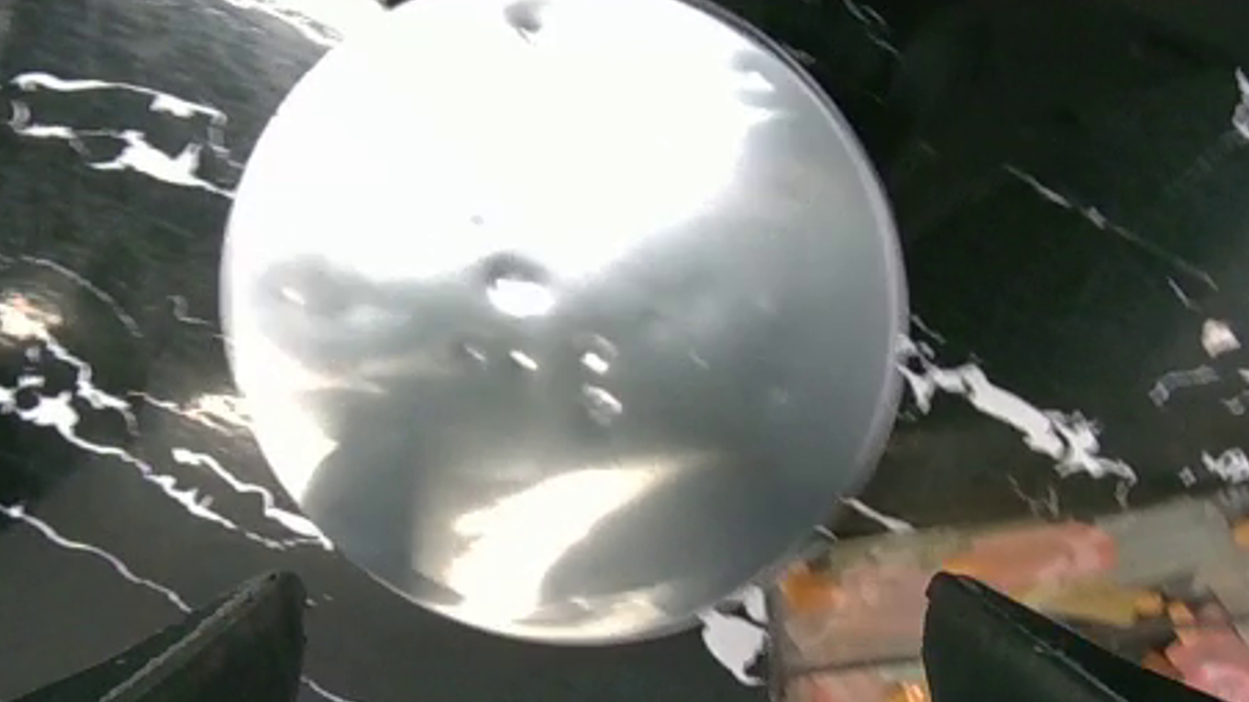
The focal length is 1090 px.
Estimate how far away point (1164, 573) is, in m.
0.232
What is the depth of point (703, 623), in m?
0.257
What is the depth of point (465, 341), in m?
0.133
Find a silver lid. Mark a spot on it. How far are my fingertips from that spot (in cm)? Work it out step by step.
Where the fingertips would meet: at (608, 601), depth ≈ 14.9 cm
Silver lid: at (565, 283), depth ≈ 13.0 cm
Ahead = object depth - fingertip depth = 13.0 - 14.9 = -1.9 cm
Right of the fingertips ≈ -0.5 cm
Down from the fingertips ≈ -4.0 cm
Total distance = √(ahead² + right² + down²) = √((-1.9)² + (-0.5)² + (-4.0)²) = 4.5 cm
